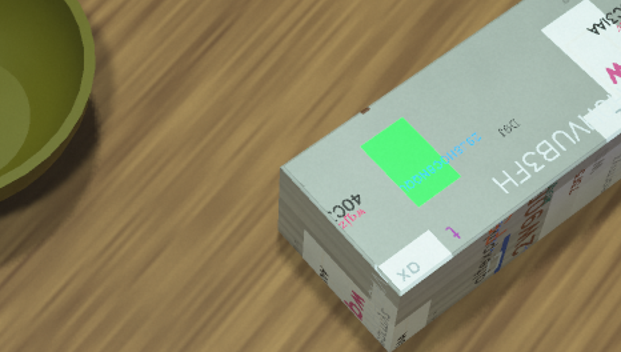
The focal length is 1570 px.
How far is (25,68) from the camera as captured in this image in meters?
0.447

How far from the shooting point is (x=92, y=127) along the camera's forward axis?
0.445 m

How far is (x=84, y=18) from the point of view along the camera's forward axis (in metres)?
0.426

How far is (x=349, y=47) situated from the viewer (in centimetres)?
46.2

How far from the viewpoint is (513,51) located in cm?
42.0

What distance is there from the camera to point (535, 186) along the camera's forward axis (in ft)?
1.310

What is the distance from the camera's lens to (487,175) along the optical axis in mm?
400

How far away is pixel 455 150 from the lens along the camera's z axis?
1.325 ft

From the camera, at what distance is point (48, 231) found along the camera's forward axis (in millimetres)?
428
